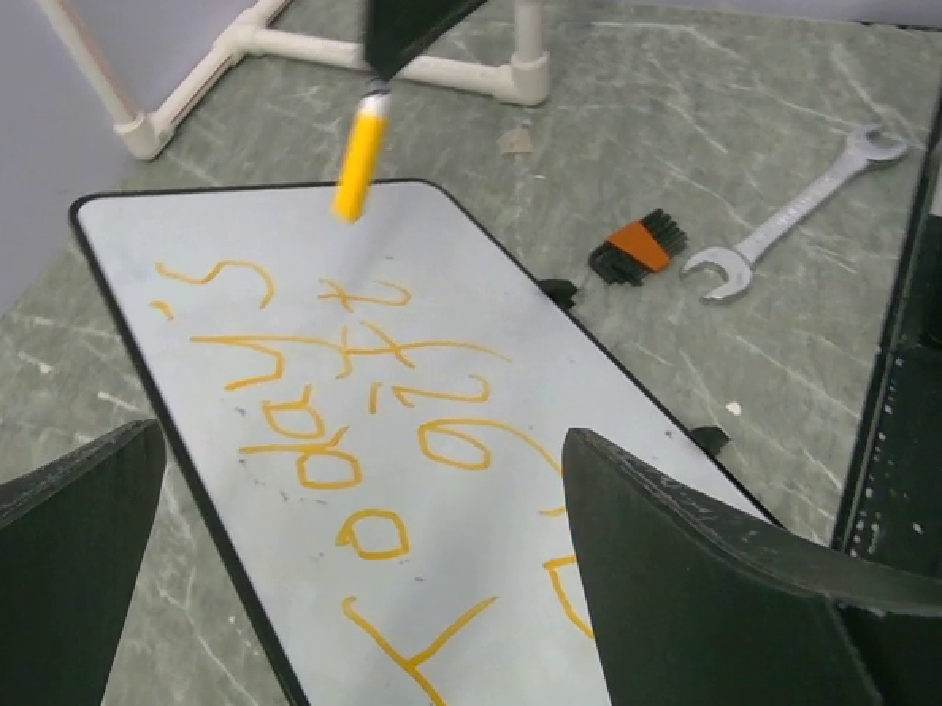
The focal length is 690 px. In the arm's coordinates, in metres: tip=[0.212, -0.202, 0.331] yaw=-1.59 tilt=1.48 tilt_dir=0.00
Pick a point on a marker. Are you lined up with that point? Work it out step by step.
Marker: at (370, 118)
Spot straight below the gripper: (467, 627)
Gap right in the image ≈ -0.006 m
Gap up in the image ≈ 0.138 m
Image right, in the arm's axes = (cos(yaw), sin(yaw)) = (cos(-1.59), sin(-1.59)) = (-0.019, -1.000)
Image up, in the arm's axes = (-sin(yaw), cos(yaw)) = (1.000, -0.019)
Move = gap right * image right + gap up * image up = -0.006 * (-0.019, -1.000) + 0.138 * (1.000, -0.019) = (0.138, 0.003) m
New position = tip + move = (0.212, -0.202) + (0.138, 0.003) = (0.350, -0.199) m
Length of the move = sqrt(0.138^2 + 0.003^2) = 0.138 m
Lined up (within 0.02 m)? 0.138 >= 0.02, so no
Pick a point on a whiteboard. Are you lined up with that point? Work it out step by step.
Whiteboard: at (375, 379)
Spot straight below the gripper: (467, 627)
Gap right in the image ≈ -0.047 m
Gap up in the image ≈ 0.139 m
Image right, in the arm's axes = (cos(yaw), sin(yaw)) = (cos(-1.59), sin(-1.59)) = (-0.019, -1.000)
Image up, in the arm's axes = (-sin(yaw), cos(yaw)) = (1.000, -0.019)
Move = gap right * image right + gap up * image up = -0.047 * (-0.019, -1.000) + 0.139 * (1.000, -0.019) = (0.140, 0.044) m
New position = tip + move = (0.212, -0.202) + (0.140, 0.044) = (0.352, -0.158) m
Length of the move = sqrt(0.140^2 + 0.044^2) = 0.147 m
Lined up (within 0.02 m)? 0.147 >= 0.02, so no
